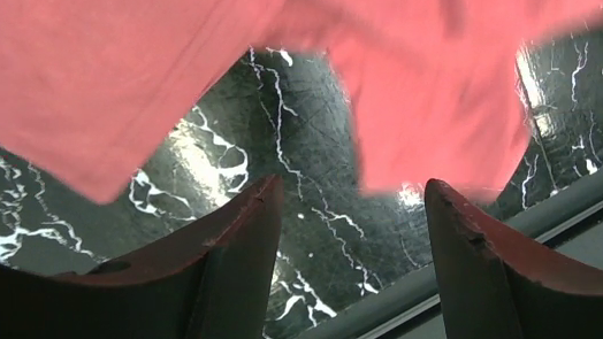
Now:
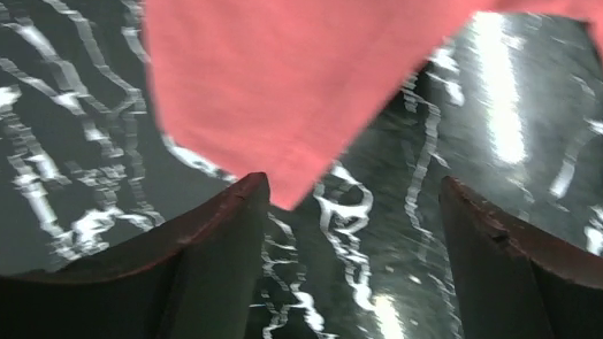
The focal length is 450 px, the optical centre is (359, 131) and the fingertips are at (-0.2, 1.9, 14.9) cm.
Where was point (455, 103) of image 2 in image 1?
[287, 65]
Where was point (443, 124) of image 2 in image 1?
[285, 83]
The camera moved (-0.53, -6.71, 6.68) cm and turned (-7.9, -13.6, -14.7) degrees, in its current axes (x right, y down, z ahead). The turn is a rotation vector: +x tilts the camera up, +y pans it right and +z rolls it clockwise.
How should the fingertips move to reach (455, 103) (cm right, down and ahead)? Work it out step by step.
In image 1: (287, 65)
Lens distortion: small
Without the rotation = (287, 65) rotated by (7.9, 13.6, 14.7) degrees = (421, -2)
Shift in y = -2 - 103 = -105 px
Pixels from centre = -2 - 131 = -133 px
Depth = (focal length * move down - pixels from centre * move ahead) / shift = (450 * (-6.71) - (-133) * 6.68) / (-105) = (-3019.5 - (-888.44)) / (-105) = -2131.06 / (-105) = 20.3 cm
Right of the camera = (x - centre x) * depth / focal length = (455 - 359) * 20.3 / 450 = 4.3 cm
Down from the camera = (y - centre y) * depth / focal length = (103 - 131) * 20.3 / 450 = -1.3 cm
From the fingertips = (right, down, depth) - fingertips = (4.3, -1.3, 20.3) - (-0.2, 1.9, 14.9) = (4.5, -3.2, 5.4) cm
Is that point where the fingertips would close? no
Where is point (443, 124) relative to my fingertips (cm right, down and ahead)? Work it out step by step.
In image 1: (285, 83)
Lens distortion: small
Without the rotation = (285, 83) rotated by (7.9, 13.6, 14.7) degrees = (414, 16)
Shift in y = 16 - 124 = -108 px
Pixels from centre = 16 - 131 = -115 px
Depth = (focal length * move down - pixels from centre * move ahead) / shift = (450 * (-6.71) - (-115) * 6.68) / (-108) = (-3019.5 - (-768.2)) / (-108) = -2251.3 / (-108) = 20.8 cm
Right of the camera = (x - centre x) * depth / focal length = (443 - 359) * 20.8 / 450 = 3.9 cm
Down from the camera = (y - centre y) * depth / focal length = (124 - 131) * 20.8 / 450 = -0.3 cm
From the fingertips = (right, down, depth) - fingertips = (3.9, -0.3, 20.8) - (-0.2, 1.9, 14.9) = (4.1, -2.2, 5.9) cm
Is that point where the fingertips would close? no
